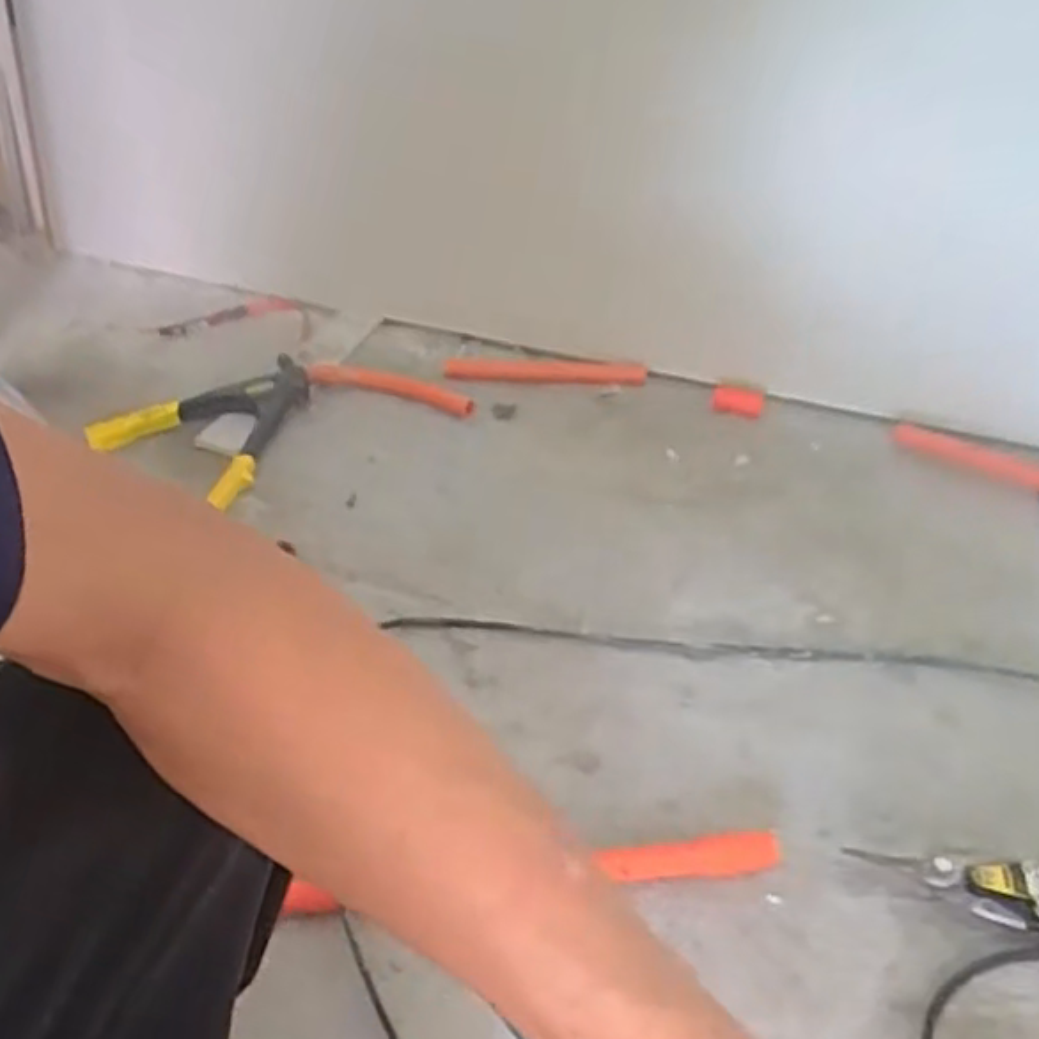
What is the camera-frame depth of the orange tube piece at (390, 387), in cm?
119.4
